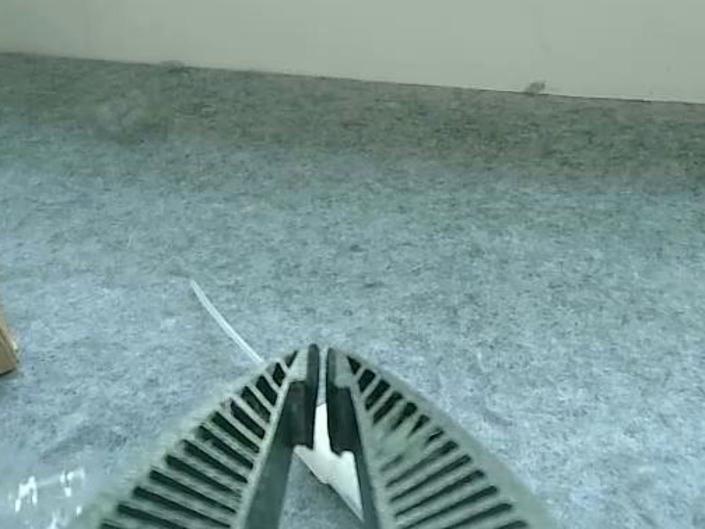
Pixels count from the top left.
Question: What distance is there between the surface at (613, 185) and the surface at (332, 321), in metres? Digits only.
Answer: 0.181

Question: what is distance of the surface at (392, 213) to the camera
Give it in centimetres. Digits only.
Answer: 33.3

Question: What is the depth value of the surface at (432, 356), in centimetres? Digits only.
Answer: 26.0

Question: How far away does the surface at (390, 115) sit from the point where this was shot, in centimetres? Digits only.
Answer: 40.9

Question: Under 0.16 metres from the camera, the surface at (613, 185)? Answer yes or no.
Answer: no

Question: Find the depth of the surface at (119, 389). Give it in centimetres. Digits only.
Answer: 25.4

